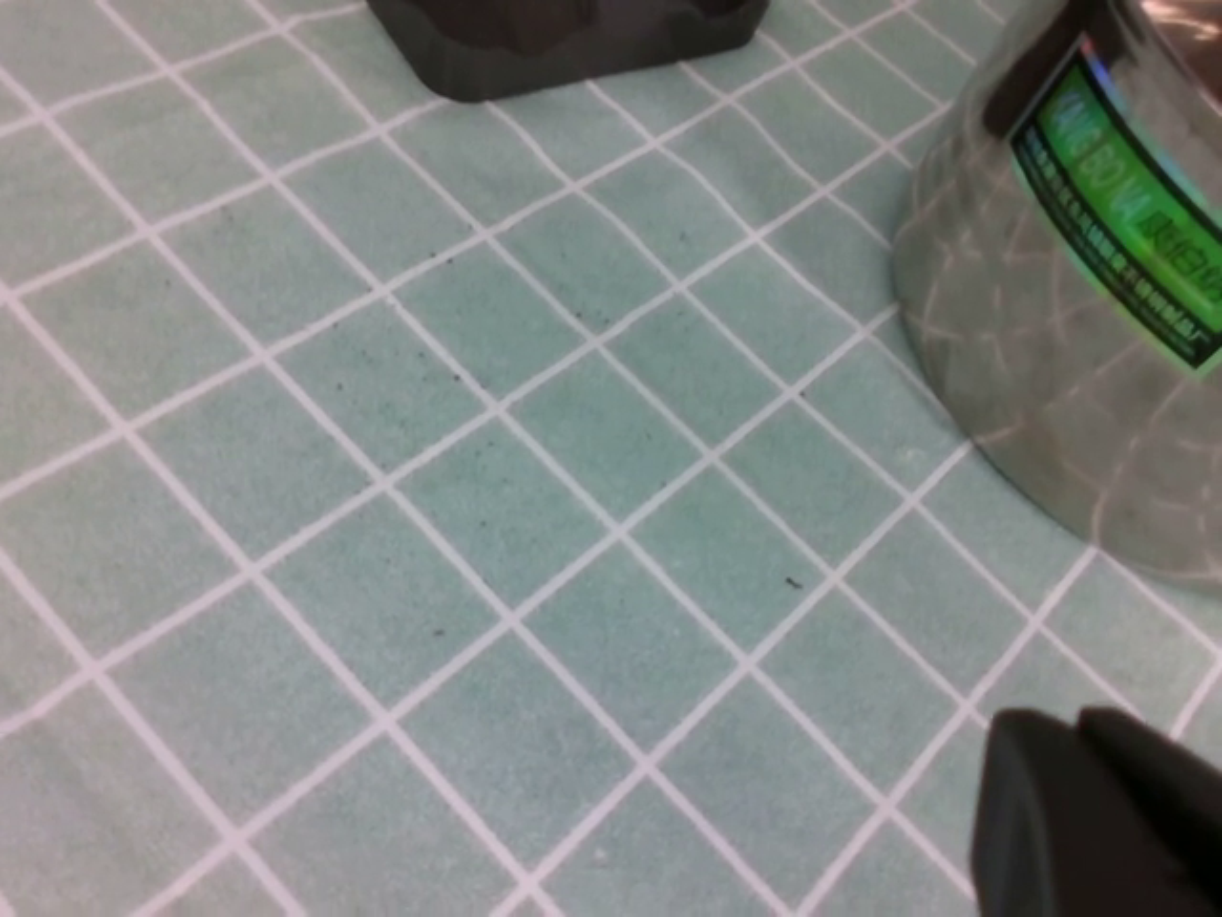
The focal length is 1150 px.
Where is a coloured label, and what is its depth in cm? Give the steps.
Location: (1125, 211)
Endpoints: (1076, 253), (1174, 183)
Span in pixels = sqrt((1174 - 1076)^2 + (253 - 183)^2) = 120 px
True span ≈ 3.0 cm
Depth = focal length * true span / span in pixels = 1150 * 3.0 / 120 = 28.8 cm
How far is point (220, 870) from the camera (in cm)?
23.3
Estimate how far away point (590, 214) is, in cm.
35.5
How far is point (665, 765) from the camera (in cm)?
27.1
